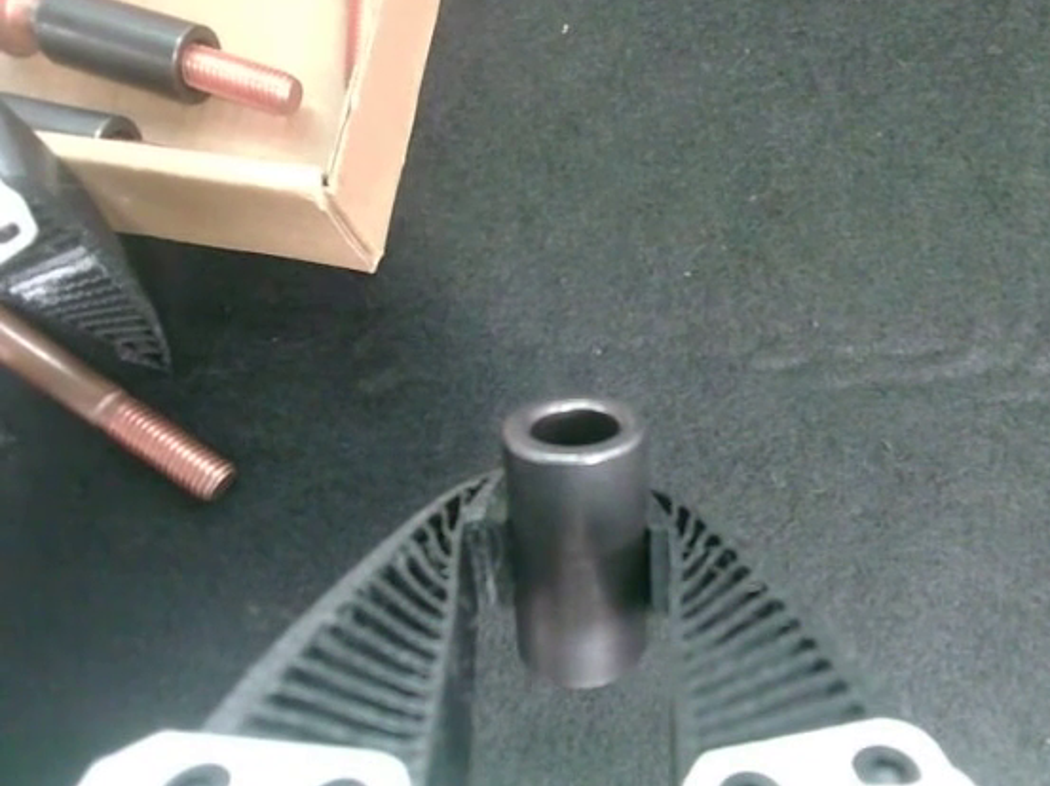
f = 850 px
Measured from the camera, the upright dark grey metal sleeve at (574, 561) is 113 millimeters away.
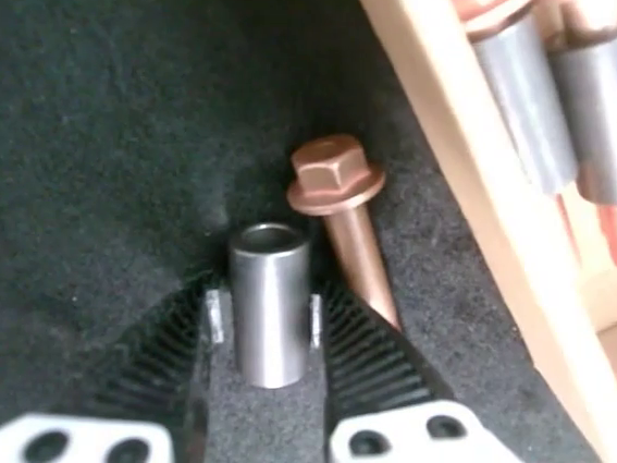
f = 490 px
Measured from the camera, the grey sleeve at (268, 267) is 104 millimeters away.
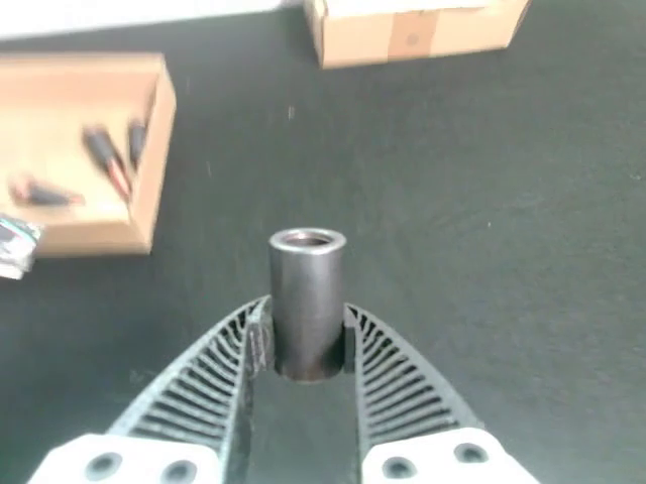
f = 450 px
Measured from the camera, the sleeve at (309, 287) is 115 millimeters away.
